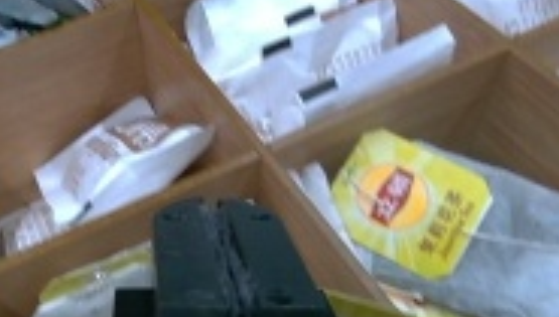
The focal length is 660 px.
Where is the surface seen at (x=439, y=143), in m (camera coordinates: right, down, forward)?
(0.041, -0.004, 0.187)

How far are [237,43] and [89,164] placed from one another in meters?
0.056

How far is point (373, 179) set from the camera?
160 millimetres

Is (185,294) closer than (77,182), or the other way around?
(185,294)

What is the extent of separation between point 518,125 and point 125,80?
110 mm

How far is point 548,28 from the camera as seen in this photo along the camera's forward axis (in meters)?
0.180

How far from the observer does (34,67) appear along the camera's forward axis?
0.181 metres

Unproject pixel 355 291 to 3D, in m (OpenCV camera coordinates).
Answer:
(0.014, 0.026, 0.133)

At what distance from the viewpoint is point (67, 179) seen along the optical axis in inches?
7.76

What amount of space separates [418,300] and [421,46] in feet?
0.209

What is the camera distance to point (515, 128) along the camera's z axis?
7.15 inches

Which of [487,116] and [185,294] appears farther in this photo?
[487,116]

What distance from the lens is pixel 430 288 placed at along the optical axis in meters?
0.152

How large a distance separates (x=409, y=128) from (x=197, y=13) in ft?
0.233

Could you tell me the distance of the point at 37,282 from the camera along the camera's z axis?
132 mm

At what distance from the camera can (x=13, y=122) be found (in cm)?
18.9

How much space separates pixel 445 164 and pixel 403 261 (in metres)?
0.026

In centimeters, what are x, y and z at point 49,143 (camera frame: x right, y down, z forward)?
(-7.4, -0.5, 20.3)

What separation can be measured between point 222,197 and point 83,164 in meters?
0.056

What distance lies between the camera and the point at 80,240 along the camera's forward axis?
0.133 metres
